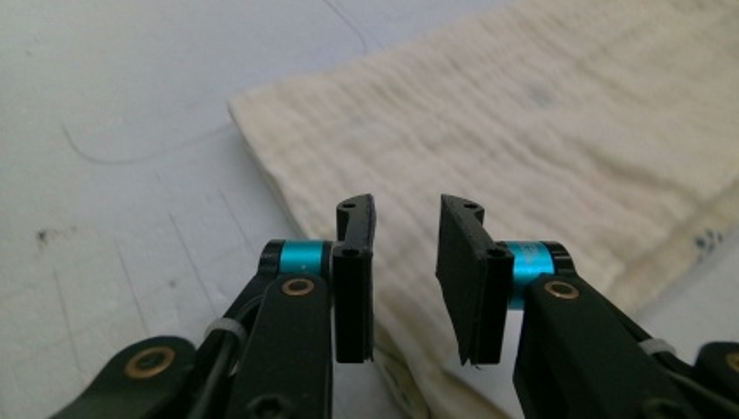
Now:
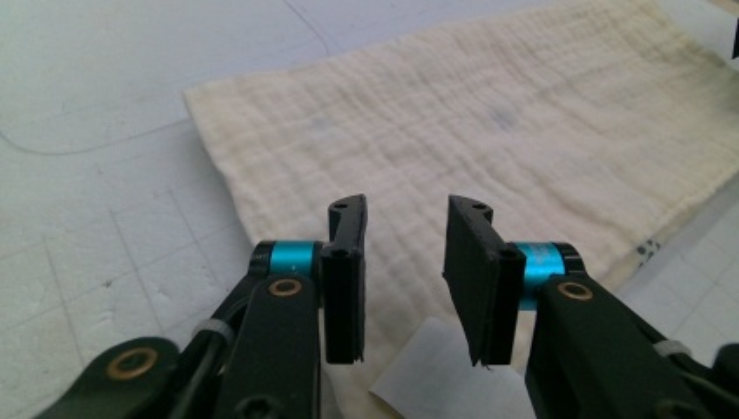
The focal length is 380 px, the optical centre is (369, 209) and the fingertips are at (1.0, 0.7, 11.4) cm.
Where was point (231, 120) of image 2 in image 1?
[274, 124]
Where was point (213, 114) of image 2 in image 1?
[257, 120]
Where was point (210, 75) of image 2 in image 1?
[253, 79]
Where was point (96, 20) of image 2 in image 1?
[146, 30]
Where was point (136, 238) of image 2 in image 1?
[194, 240]
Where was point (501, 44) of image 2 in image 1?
[528, 20]
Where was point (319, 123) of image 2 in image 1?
[358, 119]
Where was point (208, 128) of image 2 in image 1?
[254, 133]
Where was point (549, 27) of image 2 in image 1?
out of view
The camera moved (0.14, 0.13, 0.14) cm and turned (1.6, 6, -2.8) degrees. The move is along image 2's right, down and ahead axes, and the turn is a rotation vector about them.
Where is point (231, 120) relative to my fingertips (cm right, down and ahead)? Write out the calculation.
Same point in image 1: (274, 124)
Lens distortion: small
Without the rotation = (274, 124) rotated by (-1.6, -6, 2.8) degrees = (235, 127)
Disparity in y = 127 - 120 = 7 px, too small to triangulate
Estimated depth ~ 15.0 cm
Right of the camera = (x - centre x) * depth / focal length = (231 - 369) * 15.0 / 380 = -5.4 cm
Down from the camera = (y - centre y) * depth / focal length = (120 - 209) * 15.0 / 380 = -3.5 cm
Offset = (right, down, depth) - fingertips = (-5.4, -3.5, 15.0) - (1.0, 0.7, 11.4) = (-6.4, -4.2, 3.6) cm
Would closing now pinch that exact spot? no
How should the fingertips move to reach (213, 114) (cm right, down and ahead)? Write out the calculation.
Same point in image 1: (257, 120)
Lens distortion: small
Without the rotation = (257, 120) rotated by (-1.6, -6, 2.8) degrees = (218, 122)
Disparity in y = 122 - 114 = 8 px, too small to triangulate
Estimated depth ~ 14.9 cm
Right of the camera = (x - centre x) * depth / focal length = (213 - 369) * 14.9 / 380 = -6.1 cm
Down from the camera = (y - centre y) * depth / focal length = (114 - 209) * 14.9 / 380 = -3.7 cm
Offset = (right, down, depth) - fingertips = (-6.1, -3.7, 14.9) - (1.0, 0.7, 11.4) = (-7.1, -4.4, 3.5) cm
Would closing now pinch that exact spot? no
